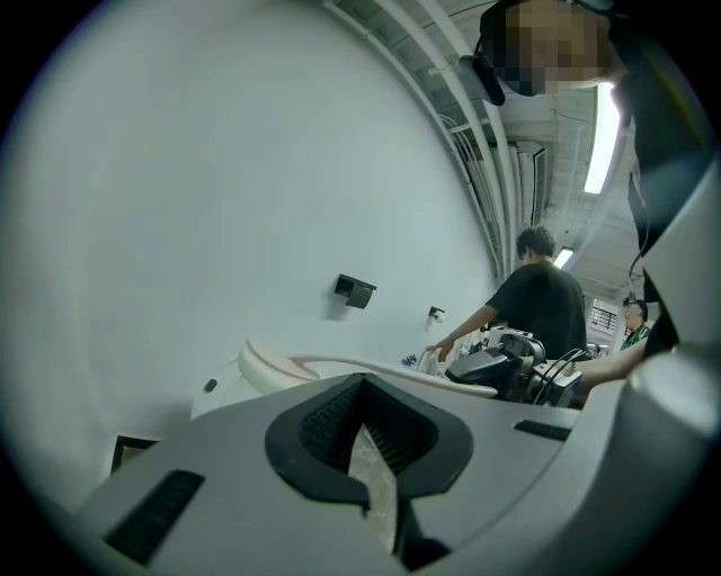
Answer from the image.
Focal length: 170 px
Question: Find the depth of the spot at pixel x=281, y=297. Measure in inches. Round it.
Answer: Maybe 26 inches.

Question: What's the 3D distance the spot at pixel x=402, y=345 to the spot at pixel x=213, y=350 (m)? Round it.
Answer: That's roughly 1.26 metres.

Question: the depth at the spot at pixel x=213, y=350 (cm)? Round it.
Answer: I'd estimate 53 centimetres.

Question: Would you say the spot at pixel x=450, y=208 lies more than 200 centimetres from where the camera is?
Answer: Nope

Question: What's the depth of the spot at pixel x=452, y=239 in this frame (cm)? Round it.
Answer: 154 centimetres, roughly.

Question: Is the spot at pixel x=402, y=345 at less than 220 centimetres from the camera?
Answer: Yep

